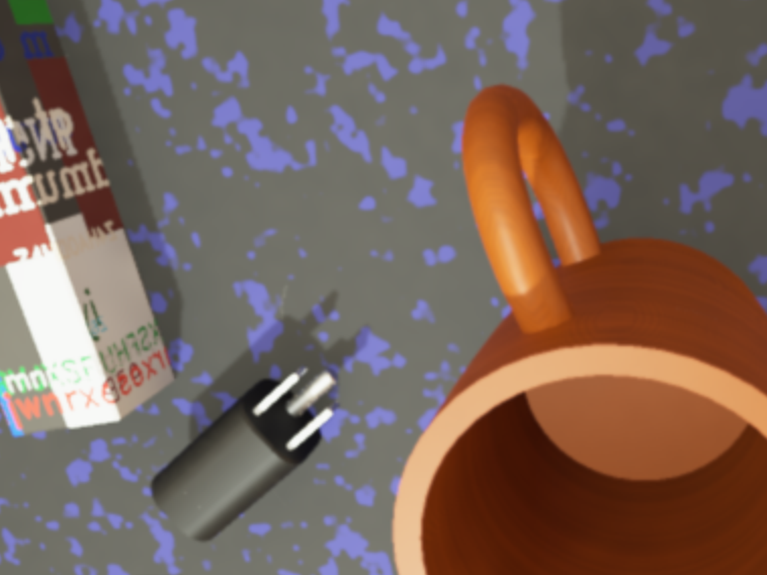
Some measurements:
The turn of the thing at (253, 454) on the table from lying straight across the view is 45 deg.
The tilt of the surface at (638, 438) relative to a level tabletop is 0 deg.
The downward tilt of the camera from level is 66 deg.
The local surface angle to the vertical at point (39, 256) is 90 deg.
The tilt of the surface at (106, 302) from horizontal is 90 deg.
